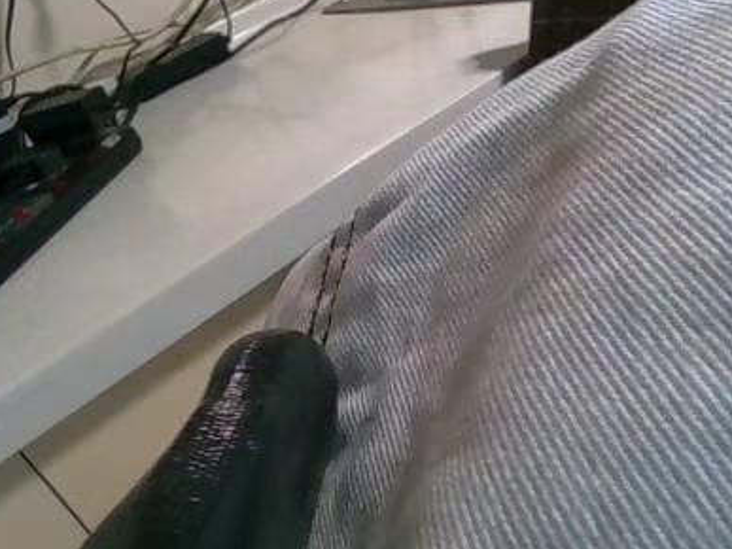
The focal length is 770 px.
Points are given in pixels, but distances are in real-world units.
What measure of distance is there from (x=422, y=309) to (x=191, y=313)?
1.183 ft

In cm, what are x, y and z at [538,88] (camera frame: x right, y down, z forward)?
(2.3, -2.5, 10.3)

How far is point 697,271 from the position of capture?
0.063m

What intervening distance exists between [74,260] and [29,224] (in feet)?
0.251

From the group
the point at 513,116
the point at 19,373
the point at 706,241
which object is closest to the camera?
the point at 706,241

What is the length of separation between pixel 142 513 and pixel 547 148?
0.197 ft

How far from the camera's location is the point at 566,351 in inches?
2.53

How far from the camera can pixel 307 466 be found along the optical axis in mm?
78

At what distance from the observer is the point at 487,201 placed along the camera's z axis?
10.2 centimetres

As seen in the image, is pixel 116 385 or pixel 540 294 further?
pixel 116 385

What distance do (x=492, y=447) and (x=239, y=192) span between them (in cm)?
46.4

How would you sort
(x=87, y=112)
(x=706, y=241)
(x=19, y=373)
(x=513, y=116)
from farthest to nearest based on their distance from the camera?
(x=87, y=112) → (x=19, y=373) → (x=513, y=116) → (x=706, y=241)

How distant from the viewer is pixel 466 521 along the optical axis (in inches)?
2.38

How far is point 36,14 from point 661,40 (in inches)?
36.09

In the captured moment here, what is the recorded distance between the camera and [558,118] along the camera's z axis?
9.3 centimetres

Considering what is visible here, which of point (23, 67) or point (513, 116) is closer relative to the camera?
point (513, 116)

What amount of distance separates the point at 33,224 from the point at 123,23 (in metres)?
0.450

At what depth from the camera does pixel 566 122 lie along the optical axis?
91mm

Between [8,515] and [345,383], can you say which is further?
[8,515]

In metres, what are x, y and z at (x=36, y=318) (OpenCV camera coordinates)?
(-0.188, 0.026, 0.455)

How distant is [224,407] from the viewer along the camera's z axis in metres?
0.078

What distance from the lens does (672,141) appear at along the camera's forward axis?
73 millimetres

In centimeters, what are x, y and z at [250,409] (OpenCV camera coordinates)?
(-1.1, 1.4, 7.7)
